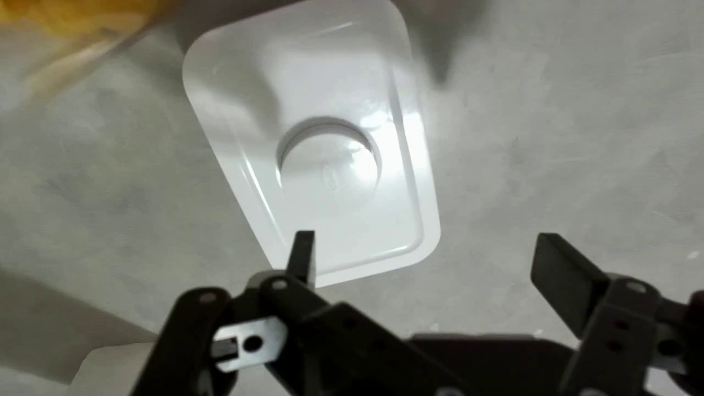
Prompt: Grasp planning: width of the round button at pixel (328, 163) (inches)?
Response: 1.9 in

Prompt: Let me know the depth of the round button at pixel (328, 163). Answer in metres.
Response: 0.202 m

